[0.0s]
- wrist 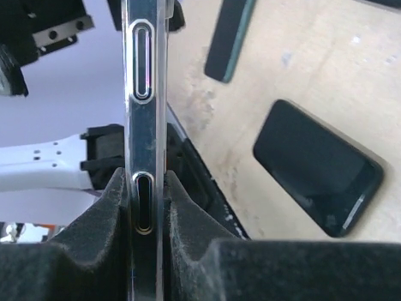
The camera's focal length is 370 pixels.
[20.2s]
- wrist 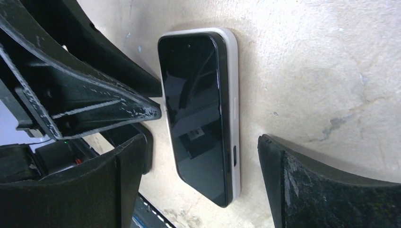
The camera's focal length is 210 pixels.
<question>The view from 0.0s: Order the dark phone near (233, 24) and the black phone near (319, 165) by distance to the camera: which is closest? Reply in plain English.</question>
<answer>Out of the dark phone near (233, 24) and the black phone near (319, 165), closest to the camera is the black phone.</answer>
